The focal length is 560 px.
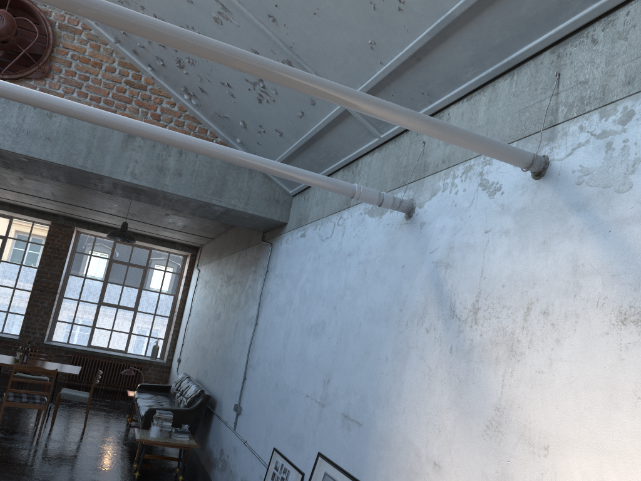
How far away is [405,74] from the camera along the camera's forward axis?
3.81 metres

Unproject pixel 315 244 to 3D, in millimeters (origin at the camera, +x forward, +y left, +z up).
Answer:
(5750, 55, -42)

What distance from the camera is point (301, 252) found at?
6.14 metres

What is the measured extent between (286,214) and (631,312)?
515 centimetres

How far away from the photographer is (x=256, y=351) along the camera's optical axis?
691 cm

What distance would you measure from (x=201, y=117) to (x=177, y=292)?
9.34m

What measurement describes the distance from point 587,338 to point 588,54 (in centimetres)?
135

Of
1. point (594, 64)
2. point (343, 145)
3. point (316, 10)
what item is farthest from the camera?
point (343, 145)

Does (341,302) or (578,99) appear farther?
(341,302)

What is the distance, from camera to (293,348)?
560cm

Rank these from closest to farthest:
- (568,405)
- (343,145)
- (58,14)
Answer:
(568,405) → (343,145) → (58,14)

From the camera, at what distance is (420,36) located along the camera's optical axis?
11.2 ft

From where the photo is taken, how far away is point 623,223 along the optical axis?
222cm

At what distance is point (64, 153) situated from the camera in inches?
241

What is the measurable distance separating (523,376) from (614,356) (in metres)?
0.50

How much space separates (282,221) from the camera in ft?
22.7

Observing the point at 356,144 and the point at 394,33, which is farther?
the point at 356,144

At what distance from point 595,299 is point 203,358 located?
8.85 m

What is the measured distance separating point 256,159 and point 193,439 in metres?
5.33

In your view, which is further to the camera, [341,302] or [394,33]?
[341,302]

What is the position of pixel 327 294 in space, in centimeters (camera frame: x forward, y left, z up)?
(508, -7, -49)

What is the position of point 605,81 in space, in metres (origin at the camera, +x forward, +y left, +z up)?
(2.49, -1.28, 0.71)

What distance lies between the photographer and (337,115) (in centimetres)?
473
